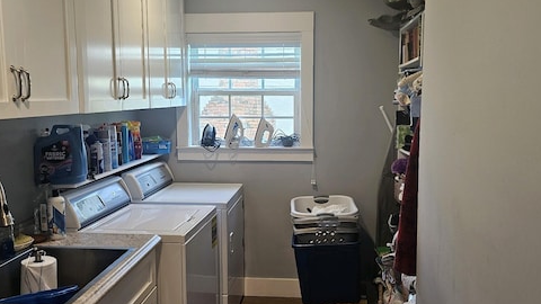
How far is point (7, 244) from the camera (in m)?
1.929
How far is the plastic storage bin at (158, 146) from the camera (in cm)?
348.4
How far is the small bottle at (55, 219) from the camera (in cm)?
221.5
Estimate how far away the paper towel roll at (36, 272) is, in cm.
181.2
